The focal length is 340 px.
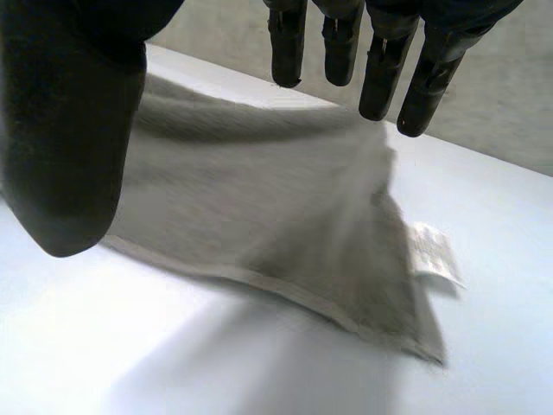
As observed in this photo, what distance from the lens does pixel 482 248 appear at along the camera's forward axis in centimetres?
29.9

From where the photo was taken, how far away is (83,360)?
6.15 inches

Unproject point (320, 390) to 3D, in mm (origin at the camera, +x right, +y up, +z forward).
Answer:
(23, -89, 162)

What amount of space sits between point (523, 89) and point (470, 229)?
1.131ft

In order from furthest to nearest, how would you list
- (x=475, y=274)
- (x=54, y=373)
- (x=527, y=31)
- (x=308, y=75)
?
(x=308, y=75)
(x=527, y=31)
(x=475, y=274)
(x=54, y=373)

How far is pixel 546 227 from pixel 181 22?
84.4cm

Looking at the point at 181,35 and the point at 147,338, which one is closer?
the point at 147,338

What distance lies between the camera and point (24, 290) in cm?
17.8

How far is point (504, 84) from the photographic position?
1.753 feet

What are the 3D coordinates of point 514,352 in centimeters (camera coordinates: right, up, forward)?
(14.6, -8.9, 20.3)

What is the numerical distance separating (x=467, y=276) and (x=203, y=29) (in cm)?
78.3

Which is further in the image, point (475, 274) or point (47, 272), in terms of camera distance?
point (475, 274)

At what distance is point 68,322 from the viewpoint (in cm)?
16.9

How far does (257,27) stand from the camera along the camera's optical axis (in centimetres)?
72.6

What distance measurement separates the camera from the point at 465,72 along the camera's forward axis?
556 millimetres

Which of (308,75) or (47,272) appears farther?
(308,75)

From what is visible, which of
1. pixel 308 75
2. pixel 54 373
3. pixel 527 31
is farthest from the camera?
pixel 308 75

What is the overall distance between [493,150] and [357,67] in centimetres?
28.4

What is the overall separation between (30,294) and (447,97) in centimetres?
63.3

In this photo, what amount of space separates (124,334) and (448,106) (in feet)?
2.006

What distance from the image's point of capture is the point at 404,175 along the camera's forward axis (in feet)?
1.416

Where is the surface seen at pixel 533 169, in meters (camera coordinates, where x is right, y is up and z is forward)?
(0.427, 0.058, 0.553)

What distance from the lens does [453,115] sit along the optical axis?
0.588 metres
